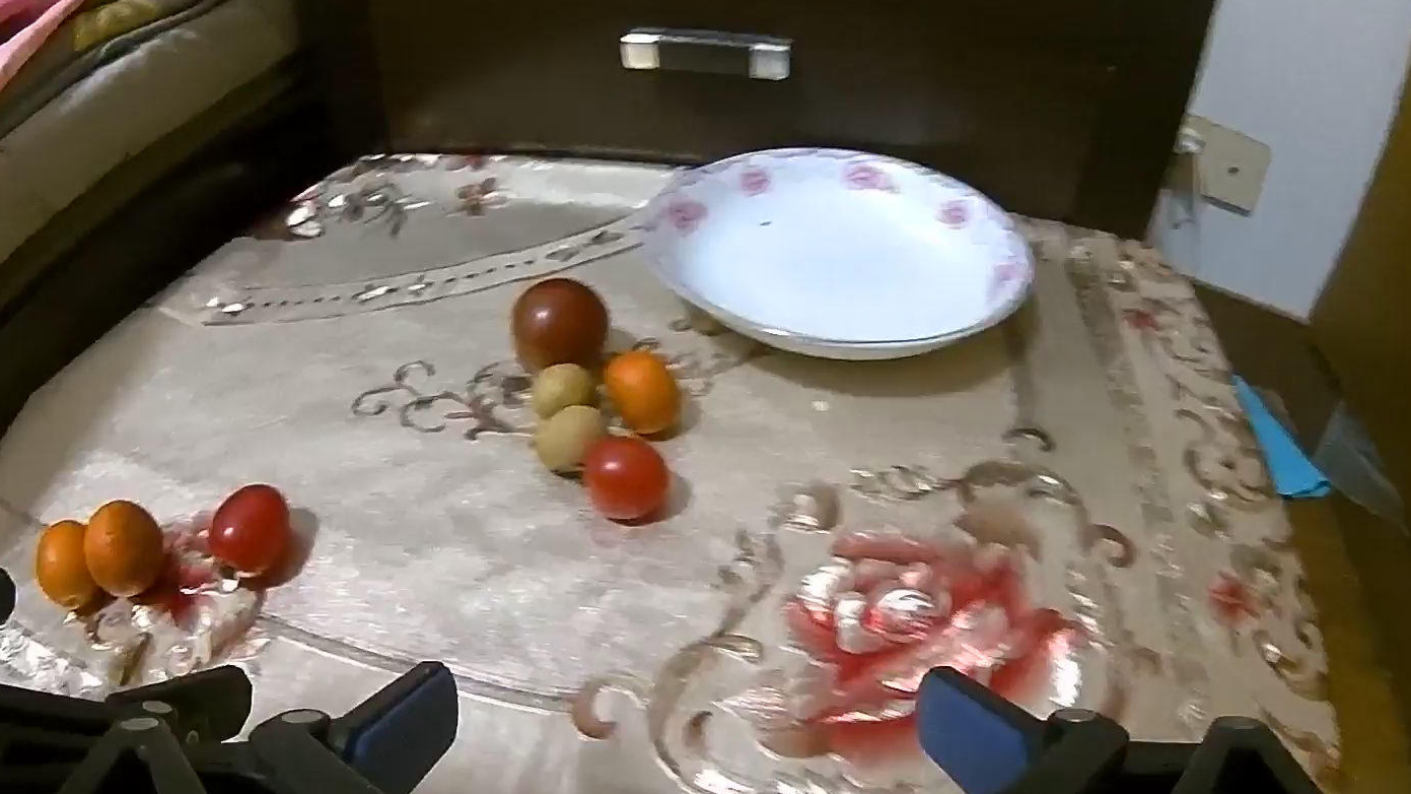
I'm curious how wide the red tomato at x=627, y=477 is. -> Best guess: 0.029 m.
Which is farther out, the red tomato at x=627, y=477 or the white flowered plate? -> the white flowered plate
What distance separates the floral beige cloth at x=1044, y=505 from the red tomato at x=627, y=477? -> About 0.155 m apart.
